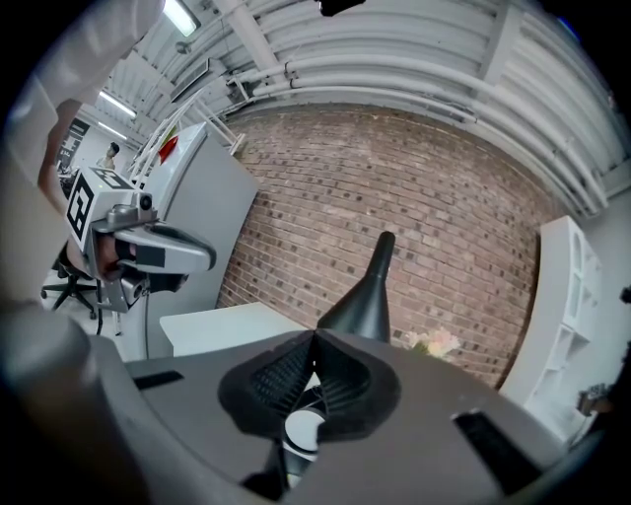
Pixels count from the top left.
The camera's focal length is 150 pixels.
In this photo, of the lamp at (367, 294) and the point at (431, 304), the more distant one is the point at (431, 304).
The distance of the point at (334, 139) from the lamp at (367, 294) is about 44.7 in.
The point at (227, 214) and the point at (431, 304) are 49.5 in apart.
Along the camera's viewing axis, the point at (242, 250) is 38.8 in out.
